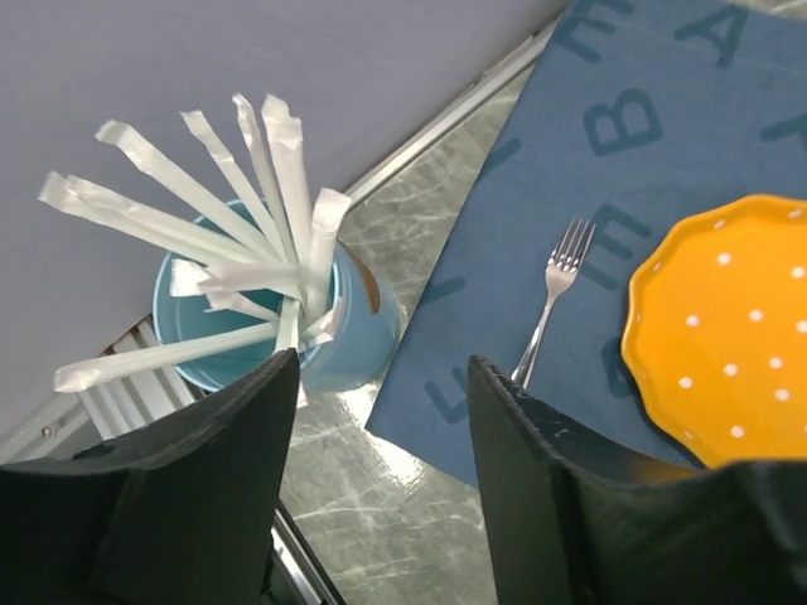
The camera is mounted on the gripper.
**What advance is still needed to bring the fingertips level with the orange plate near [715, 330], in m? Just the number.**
0.127

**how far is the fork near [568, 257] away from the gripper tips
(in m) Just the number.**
0.266

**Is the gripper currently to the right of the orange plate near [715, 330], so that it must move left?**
nope

